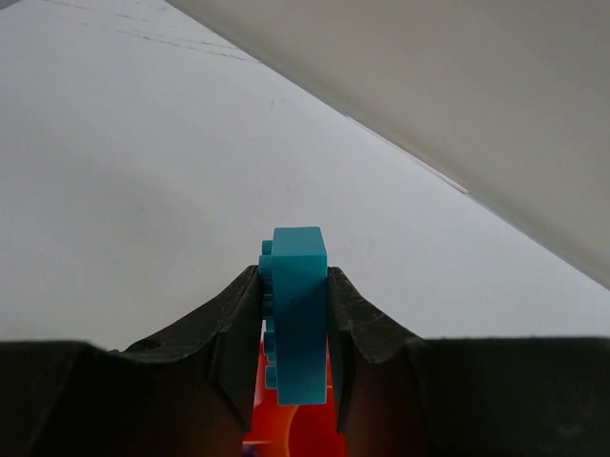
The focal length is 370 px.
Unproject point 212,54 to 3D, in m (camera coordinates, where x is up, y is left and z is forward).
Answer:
(0.243, 0.129, 0.501)

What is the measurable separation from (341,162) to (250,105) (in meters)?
0.143

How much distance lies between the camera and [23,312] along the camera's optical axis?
285 millimetres

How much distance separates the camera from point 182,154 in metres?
0.410

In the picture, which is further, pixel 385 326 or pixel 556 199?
pixel 556 199

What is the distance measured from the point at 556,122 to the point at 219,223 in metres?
0.457

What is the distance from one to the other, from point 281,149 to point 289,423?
1.108 ft

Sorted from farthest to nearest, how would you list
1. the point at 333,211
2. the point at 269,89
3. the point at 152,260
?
the point at 269,89
the point at 333,211
the point at 152,260

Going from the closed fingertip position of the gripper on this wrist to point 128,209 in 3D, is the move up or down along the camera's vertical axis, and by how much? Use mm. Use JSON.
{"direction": "up", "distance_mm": 39}

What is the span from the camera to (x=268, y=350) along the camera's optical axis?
14.0 centimetres

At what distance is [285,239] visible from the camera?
144 mm

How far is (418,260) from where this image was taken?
489 millimetres

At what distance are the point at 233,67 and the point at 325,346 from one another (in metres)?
0.471

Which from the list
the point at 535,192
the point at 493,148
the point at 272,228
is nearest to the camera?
the point at 272,228

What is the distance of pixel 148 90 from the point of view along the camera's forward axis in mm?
430

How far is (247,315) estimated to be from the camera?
4.09 inches

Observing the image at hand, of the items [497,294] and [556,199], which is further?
[556,199]

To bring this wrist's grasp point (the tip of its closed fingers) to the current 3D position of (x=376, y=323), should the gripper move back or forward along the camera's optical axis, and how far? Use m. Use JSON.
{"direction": "back", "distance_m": 0.062}

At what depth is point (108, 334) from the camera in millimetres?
303

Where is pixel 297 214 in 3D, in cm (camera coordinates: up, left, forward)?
(2.3, 1.2, 44.0)

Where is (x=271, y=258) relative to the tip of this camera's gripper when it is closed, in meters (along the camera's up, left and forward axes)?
(0.008, 0.007, -0.021)

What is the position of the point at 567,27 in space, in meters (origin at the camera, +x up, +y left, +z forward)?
(0.229, -0.287, 0.408)

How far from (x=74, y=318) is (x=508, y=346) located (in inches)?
13.41

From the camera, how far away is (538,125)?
50.2 centimetres

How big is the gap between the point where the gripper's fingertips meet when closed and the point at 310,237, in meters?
0.017

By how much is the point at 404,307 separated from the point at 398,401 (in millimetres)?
424

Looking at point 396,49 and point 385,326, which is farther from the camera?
point 396,49
